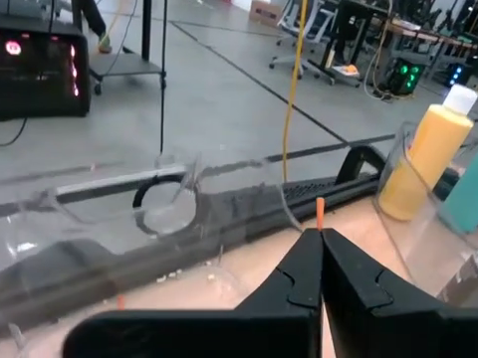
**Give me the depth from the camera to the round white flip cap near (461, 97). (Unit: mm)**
330 mm

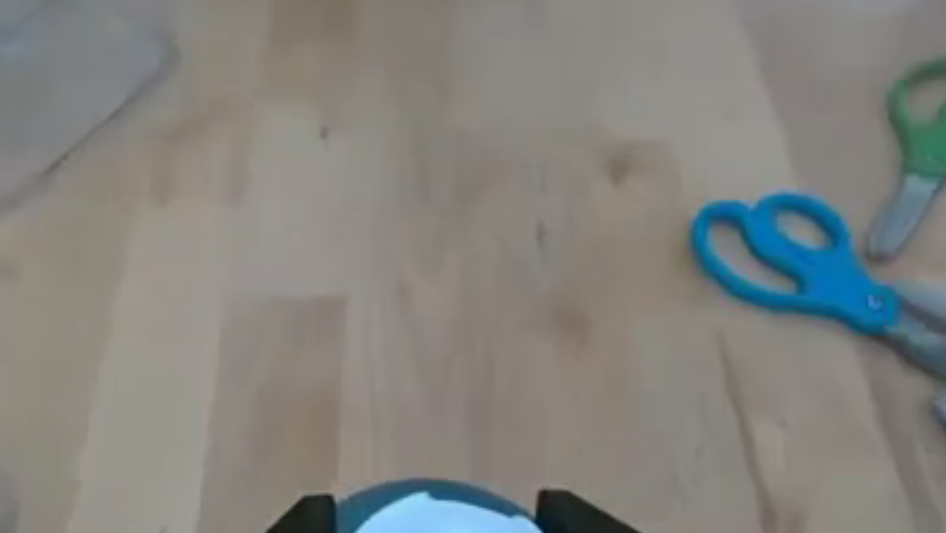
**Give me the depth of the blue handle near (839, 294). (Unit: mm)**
297 mm

